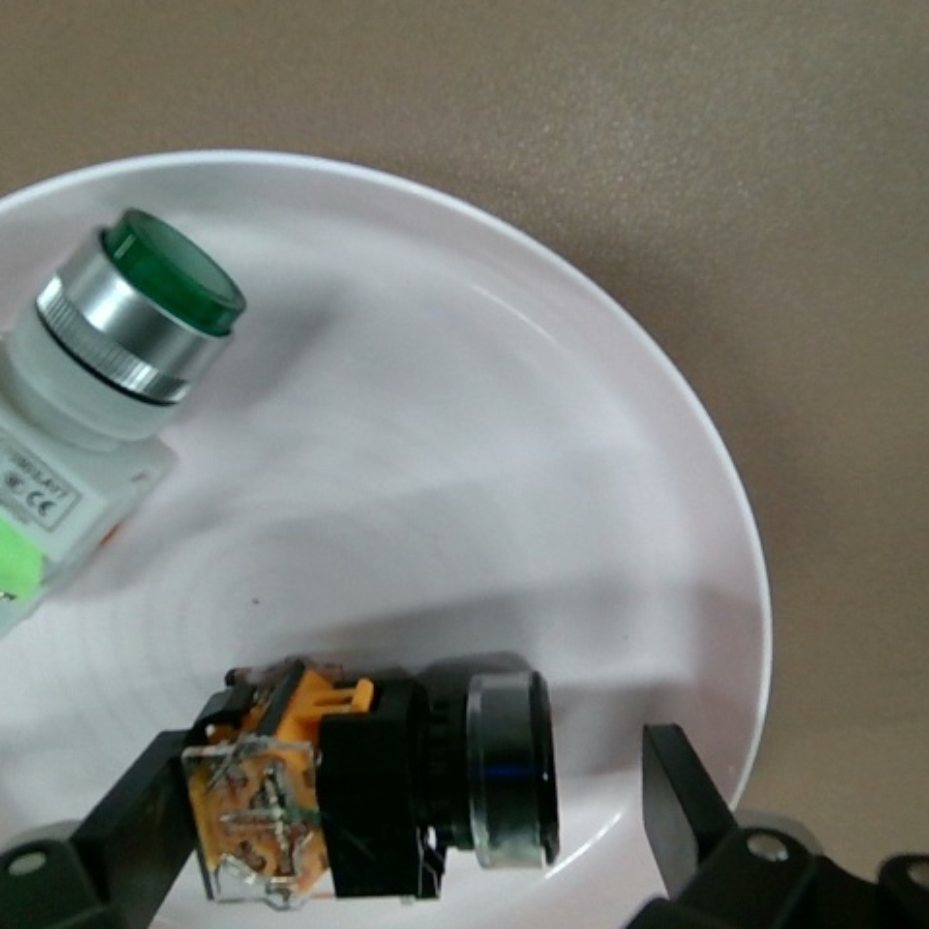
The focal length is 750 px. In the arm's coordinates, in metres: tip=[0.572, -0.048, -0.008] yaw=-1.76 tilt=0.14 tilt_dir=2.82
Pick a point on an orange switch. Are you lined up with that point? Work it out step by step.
Orange switch: at (368, 784)
Where the gripper would land: (421, 740)
Offset right in the image ~ -0.007 m
Offset up in the image ~ 0.011 m, after correcting for the viewing angle (in raw pixels, the point is below the landing spot)
Image right, in the arm's axes = (cos(yaw), sin(yaw)) = (cos(-1.76), sin(-1.76)) = (-0.188, -0.982)
Image up, in the arm's axes = (-sin(yaw), cos(yaw)) = (0.982, -0.188)
Move = offset right * image right + offset up * image up = -0.007 * (-0.188, -0.982) + 0.011 * (0.982, -0.188) = (0.012, 0.005) m
New position = tip + move = (0.572, -0.048) + (0.012, 0.005) = (0.584, -0.043) m
Distance to move = sqrt(0.012**2 + 0.005**2) = 0.013 m
Lined up (within 0.02 m)? 0.013 < 0.02, so yes
